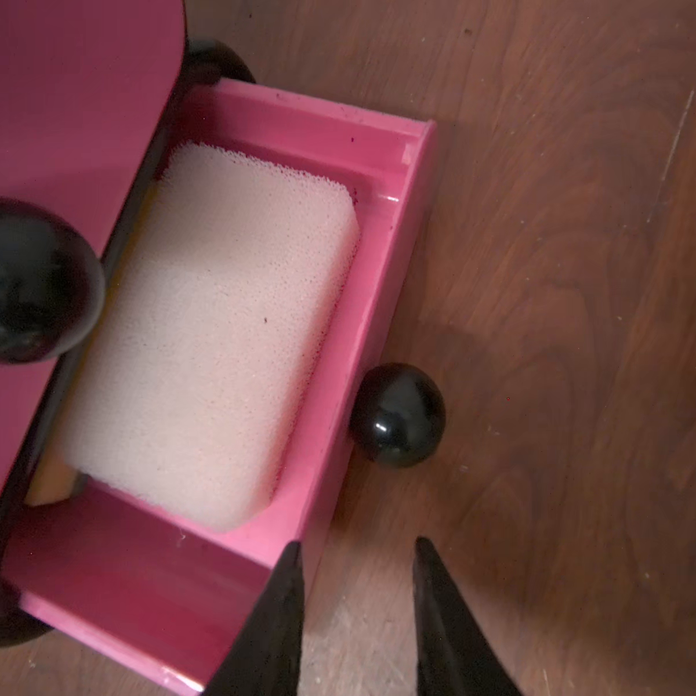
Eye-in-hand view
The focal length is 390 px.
**How should I move, left or right, to get my gripper in line with the pink plastic drawer @ 99,586?**
left

**Does the round black knob @ 3,281 lie on the left-hand or right-hand side of the gripper?**
left

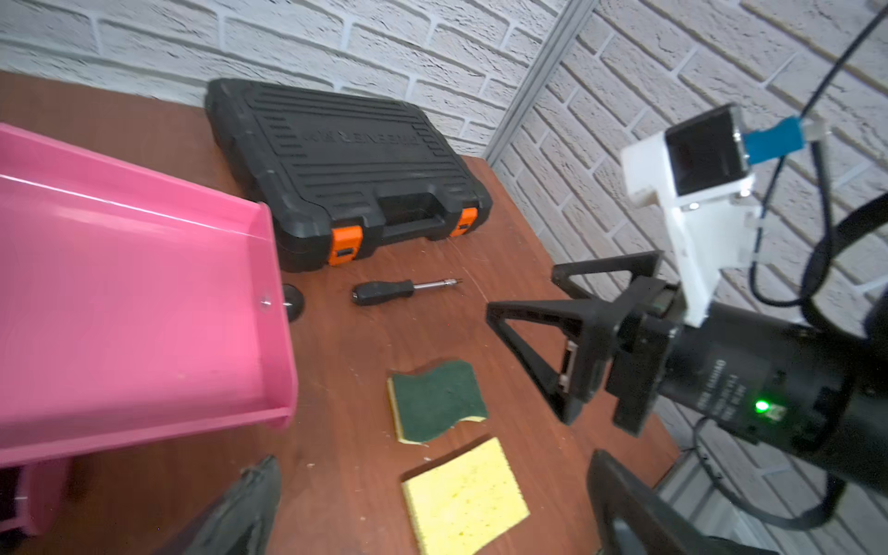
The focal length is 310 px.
**How should I move, left or right, to get my gripper in line with the yellow sponge @ 466,503?**
right

**Does the black tool case @ 359,178 lie on the left-hand or right-hand side of the gripper?**
left

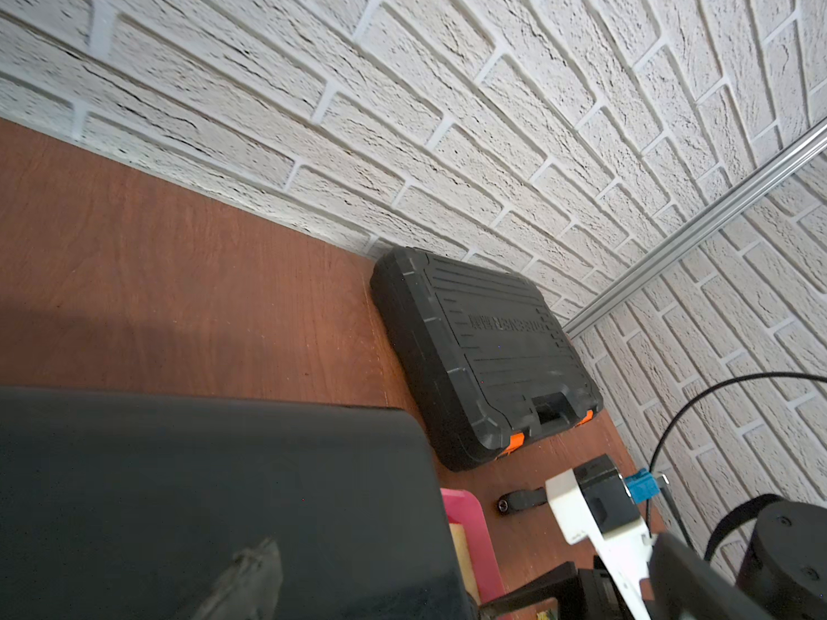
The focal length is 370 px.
**How should I move, left or right, to get my gripper in line with the black tool case @ 504,388?**
right

